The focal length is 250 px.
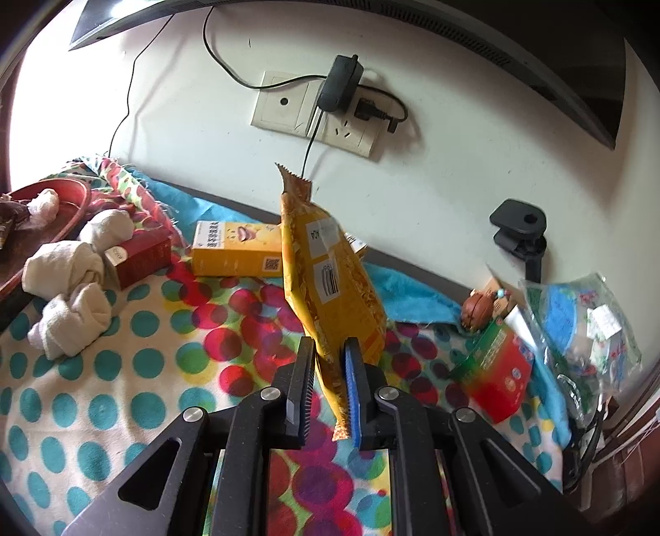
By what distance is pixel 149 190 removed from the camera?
0.832 feet

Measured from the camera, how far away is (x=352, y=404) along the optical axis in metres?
0.078

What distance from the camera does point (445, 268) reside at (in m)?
0.360

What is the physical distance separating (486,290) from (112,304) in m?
0.481

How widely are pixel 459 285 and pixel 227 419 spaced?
1.235ft

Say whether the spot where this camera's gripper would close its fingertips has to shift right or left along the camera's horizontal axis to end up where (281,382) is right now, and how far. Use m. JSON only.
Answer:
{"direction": "left", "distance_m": 0.019}

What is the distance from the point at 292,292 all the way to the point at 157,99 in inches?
17.94

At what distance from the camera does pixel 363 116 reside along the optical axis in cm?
25.6

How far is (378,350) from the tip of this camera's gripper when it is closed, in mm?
34

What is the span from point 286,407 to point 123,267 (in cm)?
18.1

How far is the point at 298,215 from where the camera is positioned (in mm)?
102

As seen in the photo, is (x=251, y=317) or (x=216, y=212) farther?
(x=216, y=212)

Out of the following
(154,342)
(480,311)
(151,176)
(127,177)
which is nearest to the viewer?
(154,342)

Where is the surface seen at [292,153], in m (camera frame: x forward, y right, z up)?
(0.310, -0.050, 0.172)

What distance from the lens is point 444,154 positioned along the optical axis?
10.82 inches

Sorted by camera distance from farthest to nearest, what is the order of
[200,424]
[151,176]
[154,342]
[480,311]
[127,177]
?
[151,176]
[127,177]
[480,311]
[154,342]
[200,424]

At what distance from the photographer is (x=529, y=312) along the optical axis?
0.811ft

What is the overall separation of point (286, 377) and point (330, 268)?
51 mm

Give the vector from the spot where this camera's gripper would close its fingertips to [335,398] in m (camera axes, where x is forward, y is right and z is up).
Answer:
(-0.012, 0.002, -0.023)

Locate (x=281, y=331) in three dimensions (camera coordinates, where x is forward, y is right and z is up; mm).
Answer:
(193, -38, -40)

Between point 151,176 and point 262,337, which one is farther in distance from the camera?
point 151,176

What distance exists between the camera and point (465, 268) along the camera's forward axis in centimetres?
35.3

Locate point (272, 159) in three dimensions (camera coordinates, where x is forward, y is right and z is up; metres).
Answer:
(0.319, -0.078, 0.168)

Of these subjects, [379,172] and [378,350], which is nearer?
[378,350]

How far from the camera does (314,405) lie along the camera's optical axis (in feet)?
0.496

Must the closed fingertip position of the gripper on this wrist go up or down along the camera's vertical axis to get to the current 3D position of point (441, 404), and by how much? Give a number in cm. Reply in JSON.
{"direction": "down", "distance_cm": 6.4}

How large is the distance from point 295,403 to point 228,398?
8.7 cm
